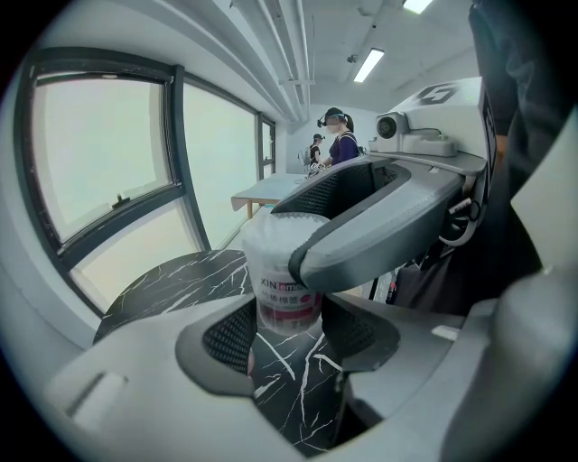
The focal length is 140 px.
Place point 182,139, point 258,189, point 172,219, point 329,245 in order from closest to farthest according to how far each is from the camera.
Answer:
point 329,245
point 182,139
point 172,219
point 258,189

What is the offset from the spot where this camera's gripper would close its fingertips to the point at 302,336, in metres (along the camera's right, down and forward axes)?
(0.024, 0.217, 0.176)

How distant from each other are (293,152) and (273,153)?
0.843 meters

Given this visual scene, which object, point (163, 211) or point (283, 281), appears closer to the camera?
point (283, 281)

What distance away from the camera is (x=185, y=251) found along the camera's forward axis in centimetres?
96.8

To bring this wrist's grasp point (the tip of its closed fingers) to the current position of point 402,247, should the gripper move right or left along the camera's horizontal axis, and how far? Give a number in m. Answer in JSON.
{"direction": "right", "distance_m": 0.034}

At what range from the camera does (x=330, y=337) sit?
7.4 cm

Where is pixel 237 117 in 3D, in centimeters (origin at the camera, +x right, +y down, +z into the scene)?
(-65.4, -138.6, 138.5)

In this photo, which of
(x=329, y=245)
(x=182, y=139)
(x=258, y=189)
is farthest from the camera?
(x=258, y=189)

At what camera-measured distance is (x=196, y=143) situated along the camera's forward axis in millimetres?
904

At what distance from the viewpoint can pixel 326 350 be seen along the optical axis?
0.252 meters

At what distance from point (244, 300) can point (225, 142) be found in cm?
170.7

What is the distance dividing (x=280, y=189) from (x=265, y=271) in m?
1.300

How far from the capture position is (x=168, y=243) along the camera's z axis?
794 mm

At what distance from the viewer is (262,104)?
4.889 ft

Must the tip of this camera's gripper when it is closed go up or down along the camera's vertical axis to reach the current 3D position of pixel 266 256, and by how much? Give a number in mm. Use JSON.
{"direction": "up", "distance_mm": 40}

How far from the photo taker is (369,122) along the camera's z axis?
284.2 cm

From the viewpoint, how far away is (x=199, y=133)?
2.948 ft

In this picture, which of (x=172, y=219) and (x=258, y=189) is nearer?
(x=172, y=219)

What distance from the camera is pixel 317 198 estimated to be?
102 mm

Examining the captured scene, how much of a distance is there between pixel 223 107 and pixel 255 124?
0.906 metres

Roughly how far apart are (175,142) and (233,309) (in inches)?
43.52

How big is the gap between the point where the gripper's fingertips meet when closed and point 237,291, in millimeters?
355

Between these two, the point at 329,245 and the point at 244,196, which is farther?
the point at 244,196

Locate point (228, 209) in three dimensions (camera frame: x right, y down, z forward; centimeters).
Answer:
(-73.7, -21.8, 158.9)

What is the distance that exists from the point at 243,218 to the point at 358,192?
6.689 feet

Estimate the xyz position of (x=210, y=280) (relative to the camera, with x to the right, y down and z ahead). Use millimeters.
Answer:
(-267, 181, 413)
